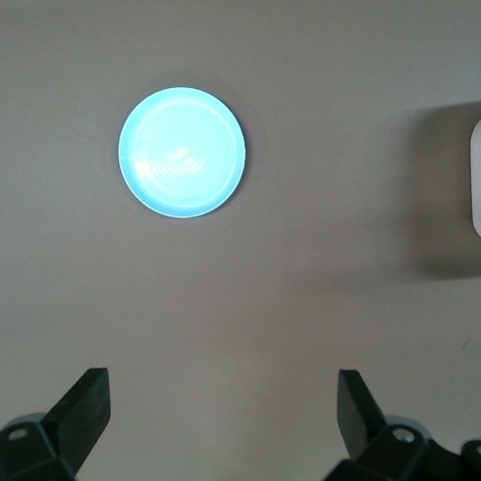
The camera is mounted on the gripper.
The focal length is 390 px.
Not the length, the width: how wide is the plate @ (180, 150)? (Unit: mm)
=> 185 millimeters
